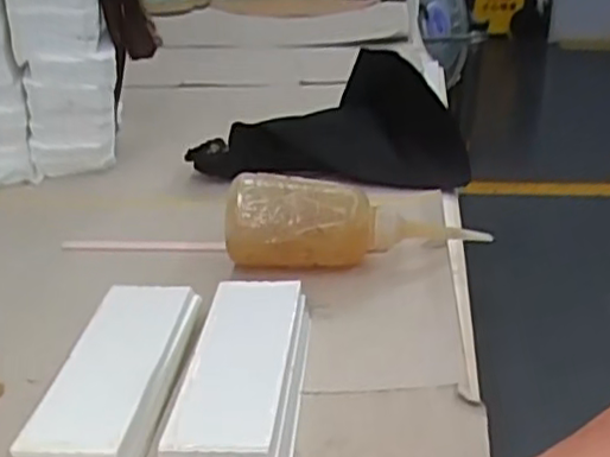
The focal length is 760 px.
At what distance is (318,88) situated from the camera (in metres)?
0.996

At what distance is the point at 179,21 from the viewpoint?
129.6 cm

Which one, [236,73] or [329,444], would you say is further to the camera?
[236,73]

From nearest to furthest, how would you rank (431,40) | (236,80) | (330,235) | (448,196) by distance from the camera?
1. (330,235)
2. (448,196)
3. (236,80)
4. (431,40)

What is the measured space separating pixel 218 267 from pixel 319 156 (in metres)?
0.215

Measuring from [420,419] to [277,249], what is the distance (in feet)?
0.590

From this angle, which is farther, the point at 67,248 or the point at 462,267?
the point at 67,248

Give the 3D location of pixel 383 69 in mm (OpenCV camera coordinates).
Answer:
(79, -159, 763)

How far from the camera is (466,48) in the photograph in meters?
2.839

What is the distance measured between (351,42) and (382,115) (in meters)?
0.370

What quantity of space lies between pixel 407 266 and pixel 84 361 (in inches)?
9.25

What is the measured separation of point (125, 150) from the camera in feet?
2.515

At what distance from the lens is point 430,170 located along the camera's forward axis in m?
0.836

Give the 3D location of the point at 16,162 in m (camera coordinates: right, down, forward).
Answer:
(-0.262, -0.060, 0.708)

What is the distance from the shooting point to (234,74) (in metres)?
0.995

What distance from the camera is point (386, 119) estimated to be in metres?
0.788

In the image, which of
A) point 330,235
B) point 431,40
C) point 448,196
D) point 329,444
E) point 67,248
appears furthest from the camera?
point 431,40

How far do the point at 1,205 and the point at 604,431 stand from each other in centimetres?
55.0

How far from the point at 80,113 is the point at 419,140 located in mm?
345

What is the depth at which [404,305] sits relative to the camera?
19.87 inches

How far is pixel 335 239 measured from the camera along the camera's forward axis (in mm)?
530

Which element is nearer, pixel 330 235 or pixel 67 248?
pixel 330 235

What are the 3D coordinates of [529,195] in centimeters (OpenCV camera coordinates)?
(77.1, -11.4, 257.4)
